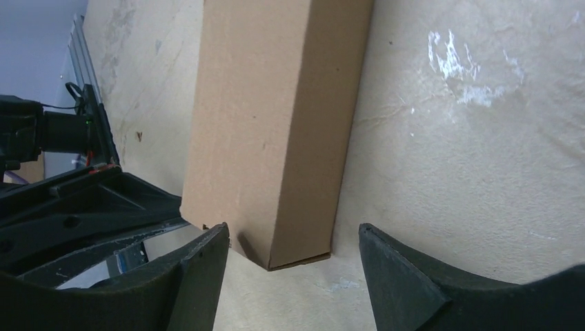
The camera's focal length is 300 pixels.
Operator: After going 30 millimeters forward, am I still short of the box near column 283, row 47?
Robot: Yes
